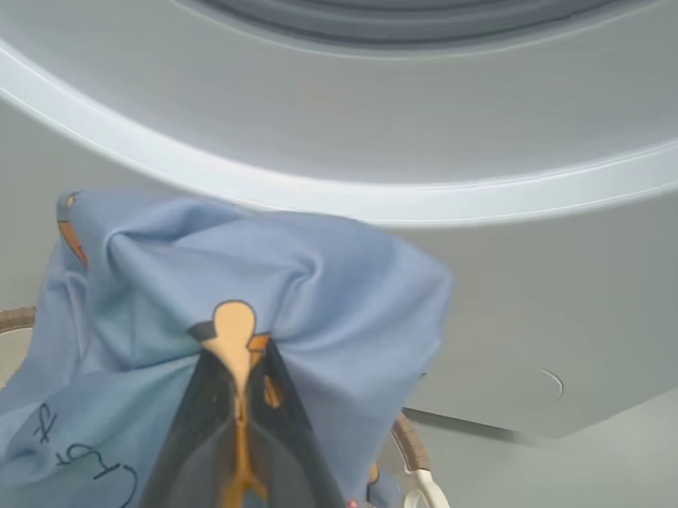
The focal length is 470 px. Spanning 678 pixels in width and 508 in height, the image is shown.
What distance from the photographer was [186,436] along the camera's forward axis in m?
0.07

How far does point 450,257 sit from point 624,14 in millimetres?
113

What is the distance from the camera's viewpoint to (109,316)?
0.10m

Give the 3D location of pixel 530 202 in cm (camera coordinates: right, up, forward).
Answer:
(8.0, 2.1, 22.6)

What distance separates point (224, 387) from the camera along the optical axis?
8.1 cm

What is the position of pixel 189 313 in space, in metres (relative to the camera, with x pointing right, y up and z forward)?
(-0.030, -0.012, 0.090)

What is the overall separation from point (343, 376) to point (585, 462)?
1.475 feet

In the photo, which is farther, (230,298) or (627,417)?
(627,417)

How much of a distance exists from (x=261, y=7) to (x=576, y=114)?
0.13 metres

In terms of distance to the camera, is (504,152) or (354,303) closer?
(354,303)

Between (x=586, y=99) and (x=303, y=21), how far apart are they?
0.368 ft

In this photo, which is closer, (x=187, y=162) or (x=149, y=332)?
(x=149, y=332)

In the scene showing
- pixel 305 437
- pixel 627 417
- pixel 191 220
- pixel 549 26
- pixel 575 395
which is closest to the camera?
pixel 305 437

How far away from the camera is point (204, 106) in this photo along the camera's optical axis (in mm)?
207

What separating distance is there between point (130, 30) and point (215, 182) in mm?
73

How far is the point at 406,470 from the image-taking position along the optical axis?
0.26 meters

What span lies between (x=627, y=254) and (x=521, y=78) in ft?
0.33

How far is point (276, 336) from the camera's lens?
97 mm

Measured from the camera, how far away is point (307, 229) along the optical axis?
113 mm

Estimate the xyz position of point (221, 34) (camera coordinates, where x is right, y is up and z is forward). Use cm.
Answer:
(-4.6, 8.6, 18.5)

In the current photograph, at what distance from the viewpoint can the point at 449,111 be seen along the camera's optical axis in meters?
0.21

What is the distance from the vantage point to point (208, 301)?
9.2 cm

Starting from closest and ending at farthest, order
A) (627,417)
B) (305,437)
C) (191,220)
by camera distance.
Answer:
(305,437)
(191,220)
(627,417)
